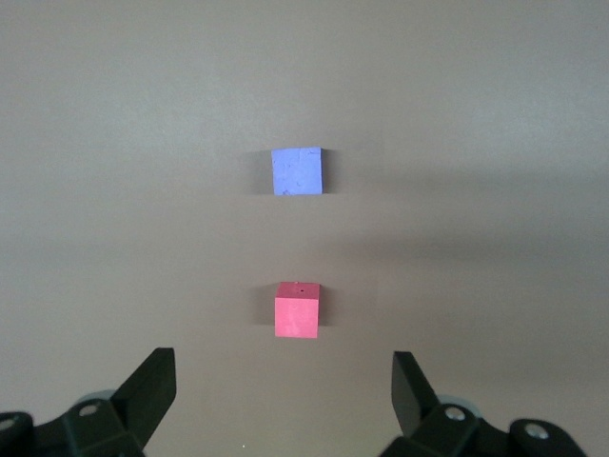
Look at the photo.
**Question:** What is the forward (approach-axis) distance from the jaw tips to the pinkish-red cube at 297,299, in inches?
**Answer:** 13.4 in.

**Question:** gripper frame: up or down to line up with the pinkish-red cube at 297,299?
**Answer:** Down.

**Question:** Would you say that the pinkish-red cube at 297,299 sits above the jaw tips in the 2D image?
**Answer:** Yes.

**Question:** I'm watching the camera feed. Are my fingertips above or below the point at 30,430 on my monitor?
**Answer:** Above.

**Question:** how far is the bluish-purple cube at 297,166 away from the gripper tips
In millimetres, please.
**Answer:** 334 mm.

